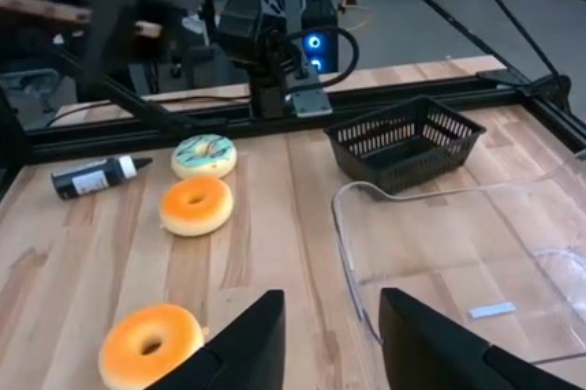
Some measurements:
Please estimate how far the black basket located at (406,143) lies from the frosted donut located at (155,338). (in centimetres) 39.5 centimetres
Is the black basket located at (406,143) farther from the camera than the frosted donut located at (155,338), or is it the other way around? the black basket
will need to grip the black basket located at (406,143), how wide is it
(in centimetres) 16.2 centimetres
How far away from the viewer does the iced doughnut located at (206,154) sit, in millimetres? 554 millimetres
